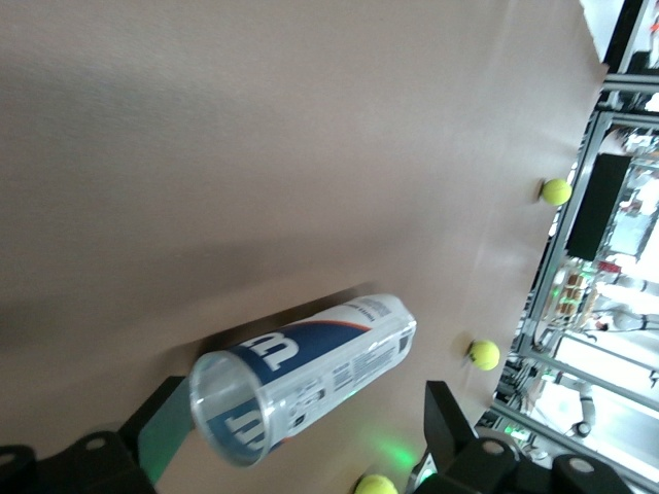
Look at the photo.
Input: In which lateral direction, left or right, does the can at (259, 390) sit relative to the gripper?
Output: I'd say left.
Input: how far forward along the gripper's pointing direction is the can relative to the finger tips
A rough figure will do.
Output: Roughly 7 centimetres ahead of the tips.
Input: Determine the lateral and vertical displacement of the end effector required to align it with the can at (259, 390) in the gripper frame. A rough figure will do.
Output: It's 3 centimetres left and 3 centimetres down.
